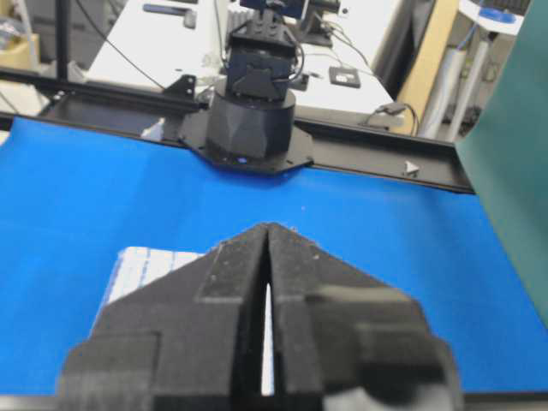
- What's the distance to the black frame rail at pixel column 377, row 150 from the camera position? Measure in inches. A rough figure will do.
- approx. 37 in
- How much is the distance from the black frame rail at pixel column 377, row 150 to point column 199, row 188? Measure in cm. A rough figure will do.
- approx. 36 cm
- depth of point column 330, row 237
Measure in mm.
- approx. 685 mm
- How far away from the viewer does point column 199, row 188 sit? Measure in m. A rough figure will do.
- approx. 0.73 m
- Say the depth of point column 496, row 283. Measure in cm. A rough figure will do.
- approx. 66 cm
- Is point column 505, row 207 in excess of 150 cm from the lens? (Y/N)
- N
